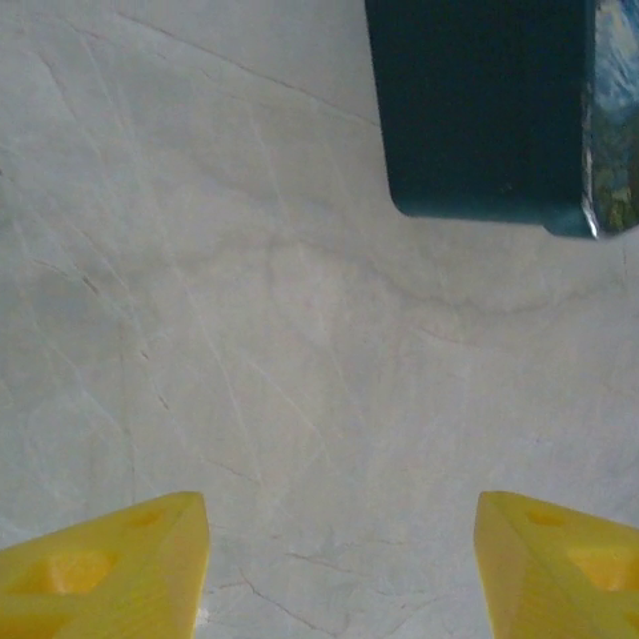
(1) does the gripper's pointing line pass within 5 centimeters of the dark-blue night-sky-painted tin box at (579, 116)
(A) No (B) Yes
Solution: A
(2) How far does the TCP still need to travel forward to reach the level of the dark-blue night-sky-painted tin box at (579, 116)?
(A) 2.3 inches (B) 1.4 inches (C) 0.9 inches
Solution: A
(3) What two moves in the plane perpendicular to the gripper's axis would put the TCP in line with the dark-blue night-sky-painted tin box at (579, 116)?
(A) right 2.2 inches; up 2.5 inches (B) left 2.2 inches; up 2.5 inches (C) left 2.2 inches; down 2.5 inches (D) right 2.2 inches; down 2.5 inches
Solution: A
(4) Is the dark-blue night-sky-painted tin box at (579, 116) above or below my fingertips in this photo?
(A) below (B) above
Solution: B
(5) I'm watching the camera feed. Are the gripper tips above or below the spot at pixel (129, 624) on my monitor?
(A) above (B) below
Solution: A
